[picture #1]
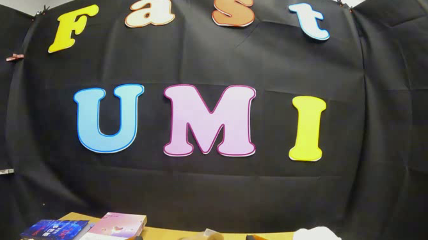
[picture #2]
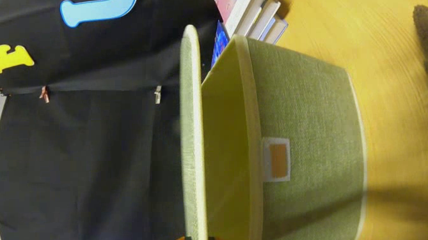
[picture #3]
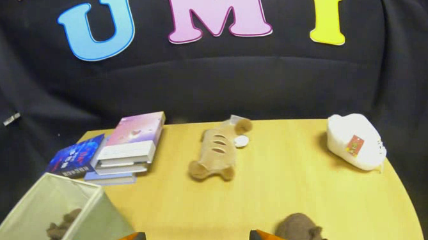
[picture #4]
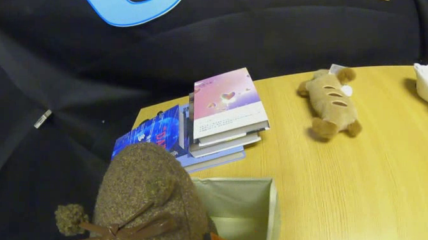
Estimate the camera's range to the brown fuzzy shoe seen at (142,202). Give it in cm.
11.3 centimeters.
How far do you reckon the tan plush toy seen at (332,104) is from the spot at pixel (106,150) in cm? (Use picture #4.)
98.6 centimeters.
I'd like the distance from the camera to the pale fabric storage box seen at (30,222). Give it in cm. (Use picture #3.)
27.0 centimeters.
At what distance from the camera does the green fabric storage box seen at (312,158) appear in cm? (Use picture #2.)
18.7 centimeters.
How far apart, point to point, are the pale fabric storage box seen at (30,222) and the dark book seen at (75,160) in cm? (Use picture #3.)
32.4 centimeters.
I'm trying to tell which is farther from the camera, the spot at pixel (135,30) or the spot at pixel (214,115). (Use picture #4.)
The spot at pixel (135,30).
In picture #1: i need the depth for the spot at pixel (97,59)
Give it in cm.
81.7 centimeters.
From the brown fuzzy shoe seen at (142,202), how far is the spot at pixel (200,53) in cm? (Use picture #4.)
65.0 centimeters.
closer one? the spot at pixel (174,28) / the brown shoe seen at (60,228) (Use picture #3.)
The brown shoe seen at (60,228).
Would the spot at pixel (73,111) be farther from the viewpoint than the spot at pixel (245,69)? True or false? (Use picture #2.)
True.
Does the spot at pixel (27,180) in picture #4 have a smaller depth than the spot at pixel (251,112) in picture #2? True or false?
False.
